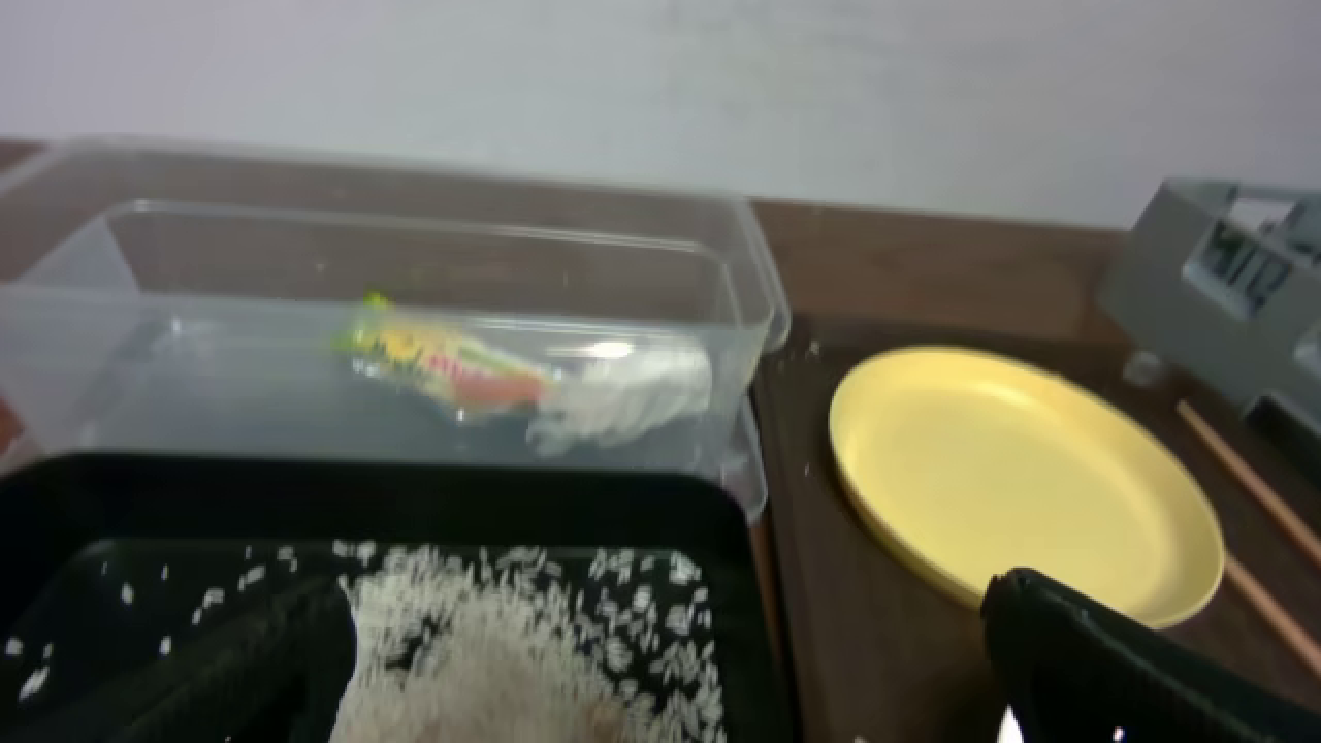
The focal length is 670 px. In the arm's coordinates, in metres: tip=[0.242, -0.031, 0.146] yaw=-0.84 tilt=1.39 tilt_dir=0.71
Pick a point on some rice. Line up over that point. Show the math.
Rice: at (560, 640)
Where the gripper would land: below the picture
Offset right in the picture ≈ -0.018 m
Offset up in the picture ≈ 0.085 m
Picture right, in the arm's axes = (cos(yaw), sin(yaw)) = (cos(-0.84), sin(-0.84)) = (0.667, -0.745)
Picture up, in the arm's axes = (-sin(yaw), cos(yaw)) = (0.745, 0.667)
Move = offset right × picture right + offset up × picture up = -0.018 × (0.667, -0.745) + 0.085 × (0.745, 0.667) = (0.051, 0.070) m
Goal = tip + move = (0.242, -0.031) + (0.051, 0.070) = (0.293, 0.039) m
Distance to move = √(0.051² + 0.070²) = 0.087 m
Lined up already (within 0.02 m)? 0.087 ≥ 0.02, so no
